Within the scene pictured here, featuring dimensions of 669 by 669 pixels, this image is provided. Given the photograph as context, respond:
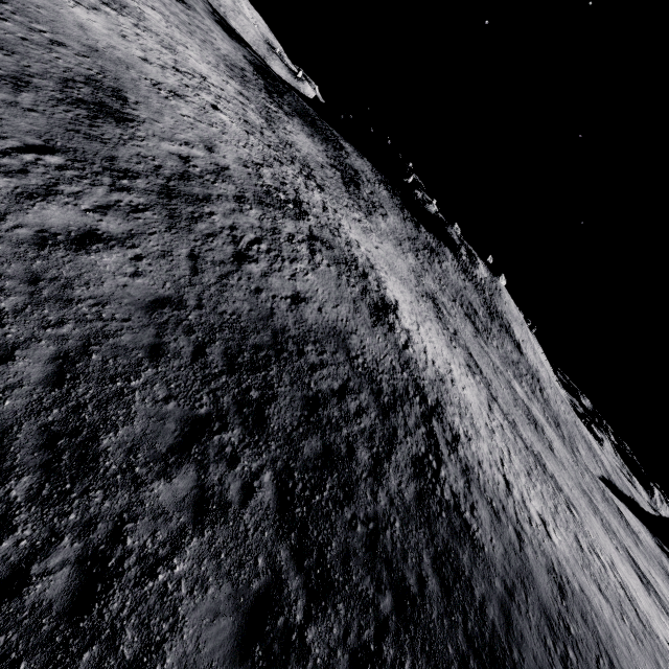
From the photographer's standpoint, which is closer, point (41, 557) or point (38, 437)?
point (41, 557)

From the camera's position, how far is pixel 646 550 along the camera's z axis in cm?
4622

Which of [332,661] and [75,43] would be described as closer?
[332,661]

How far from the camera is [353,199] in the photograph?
162ft

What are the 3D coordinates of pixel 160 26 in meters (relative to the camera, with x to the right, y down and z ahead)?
(-14.18, -25.08, 27.25)

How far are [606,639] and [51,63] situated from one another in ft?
108

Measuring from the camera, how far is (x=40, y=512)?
5.66 m

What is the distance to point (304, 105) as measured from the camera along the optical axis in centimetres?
7388

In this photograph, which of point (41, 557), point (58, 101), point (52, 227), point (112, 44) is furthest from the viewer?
point (112, 44)

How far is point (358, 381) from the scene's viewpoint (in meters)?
14.3

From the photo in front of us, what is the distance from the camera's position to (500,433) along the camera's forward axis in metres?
25.0

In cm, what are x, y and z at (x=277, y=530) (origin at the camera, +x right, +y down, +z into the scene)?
(-137, 470, 802)

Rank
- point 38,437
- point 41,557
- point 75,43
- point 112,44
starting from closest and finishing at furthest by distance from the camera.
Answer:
1. point 41,557
2. point 38,437
3. point 75,43
4. point 112,44

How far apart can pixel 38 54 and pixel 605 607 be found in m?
35.4

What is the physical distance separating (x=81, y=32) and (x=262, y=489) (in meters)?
22.5

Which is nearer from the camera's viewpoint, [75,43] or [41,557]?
[41,557]

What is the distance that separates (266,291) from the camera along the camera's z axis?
46.0 feet

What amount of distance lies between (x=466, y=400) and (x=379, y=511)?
15.4 meters

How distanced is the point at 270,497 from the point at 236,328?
219 inches

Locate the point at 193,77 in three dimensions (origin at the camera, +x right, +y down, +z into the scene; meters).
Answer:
(-10.38, -18.95, 24.70)

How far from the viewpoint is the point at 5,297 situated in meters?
7.38

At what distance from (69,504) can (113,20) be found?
26.9 metres

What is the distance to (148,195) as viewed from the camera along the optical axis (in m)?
12.7
